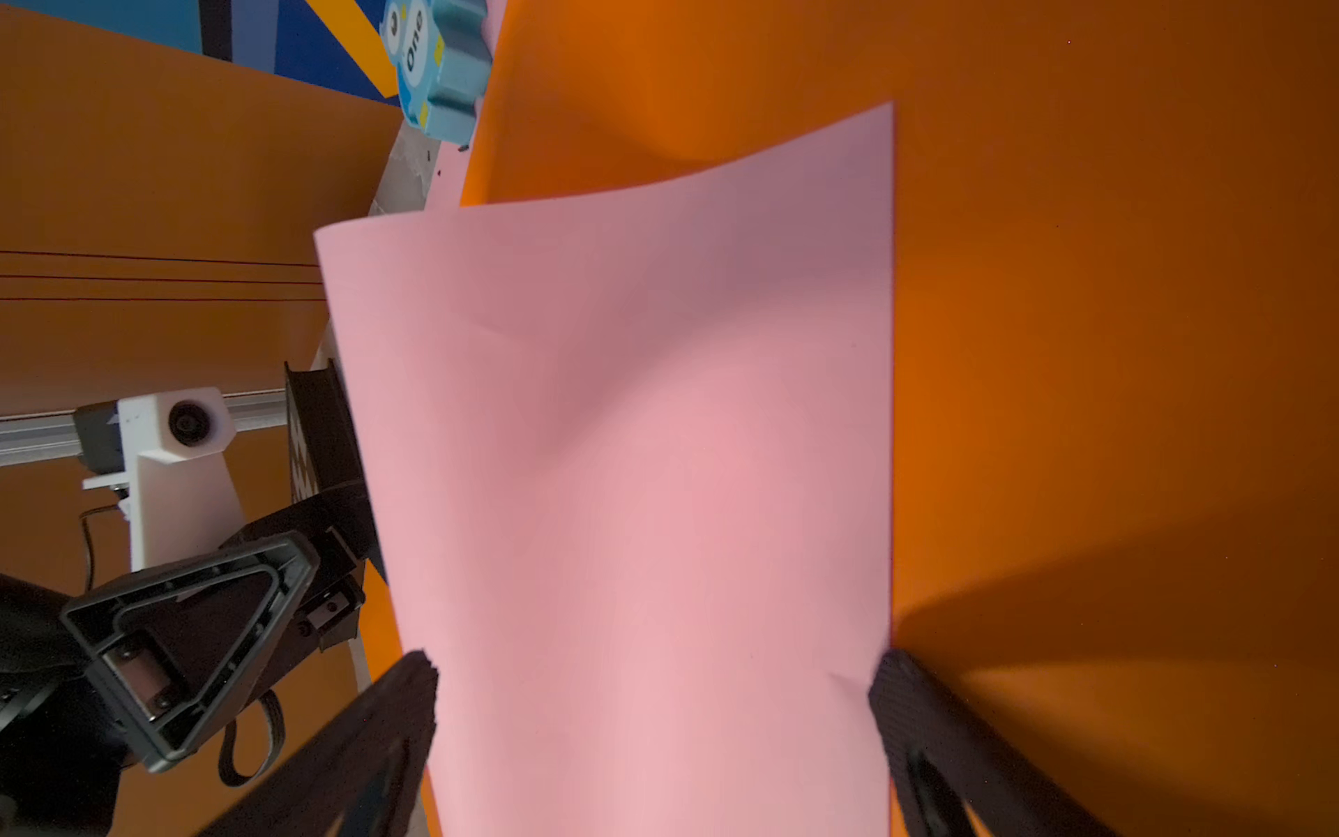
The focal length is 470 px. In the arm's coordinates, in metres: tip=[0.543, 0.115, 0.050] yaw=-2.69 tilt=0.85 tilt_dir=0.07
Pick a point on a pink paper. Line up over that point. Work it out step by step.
Pink paper: at (607, 667)
Spot straight below the gripper: (747, 614)
Gap right in the picture ≈ -0.039 m
Gap up in the picture ≈ -0.029 m
Picture right, in the arm's axes = (cos(yaw), sin(yaw)) = (cos(-2.69), sin(-2.69)) = (-0.900, -0.436)
Picture up, in the arm's axes = (-sin(yaw), cos(yaw)) = (0.436, -0.900)
Move = gap right · picture right + gap up · picture up = -0.039 · (-0.900, -0.436) + (-0.029) · (0.436, -0.900) = (0.022, 0.043) m
Goal = tip + move = (0.543, 0.115) + (0.022, 0.043) = (0.565, 0.158) m
Distance to move = √(0.022² + 0.043²) = 0.048 m
Lined up to begin with (within 0.02 m)? 0.048 ≥ 0.02, so no
